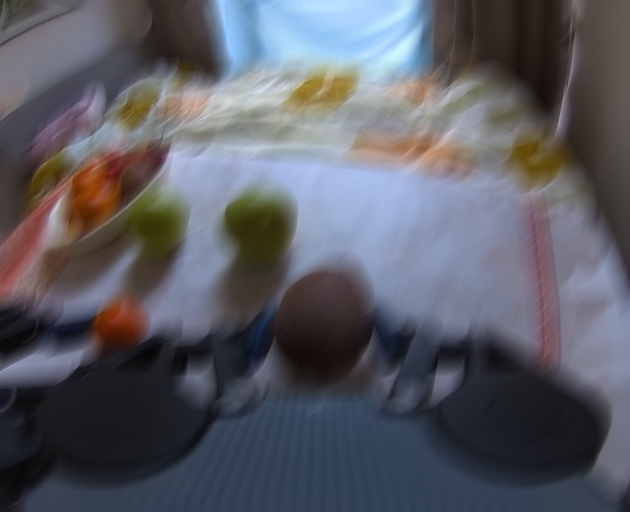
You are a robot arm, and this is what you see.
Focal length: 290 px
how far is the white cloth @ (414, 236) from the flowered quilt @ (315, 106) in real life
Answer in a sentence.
The estimated distance from the white cloth @ (414, 236) to the flowered quilt @ (315, 106) is 71.9 centimetres.
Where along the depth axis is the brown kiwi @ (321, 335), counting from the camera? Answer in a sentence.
The estimated depth of the brown kiwi @ (321, 335) from the camera is 10.9 centimetres.
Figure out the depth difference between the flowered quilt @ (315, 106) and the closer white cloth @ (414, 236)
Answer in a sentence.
Depth-wise, the flowered quilt @ (315, 106) exceeds the white cloth @ (414, 236) by 59.1 centimetres.
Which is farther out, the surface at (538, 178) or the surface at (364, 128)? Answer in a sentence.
Between the surface at (538, 178) and the surface at (364, 128), the more distant from the lens is the surface at (364, 128).
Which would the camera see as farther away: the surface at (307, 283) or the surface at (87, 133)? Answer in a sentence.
Looking at the surface at (307, 283) and the surface at (87, 133), the one further back is the surface at (87, 133).
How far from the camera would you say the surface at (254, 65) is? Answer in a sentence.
In this image, the depth of the surface at (254, 65) is roughly 120.6 centimetres.
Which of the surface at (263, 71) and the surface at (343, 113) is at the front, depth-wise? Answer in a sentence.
Of the surface at (343, 113) and the surface at (263, 71), the one nearer the lens is the surface at (343, 113).
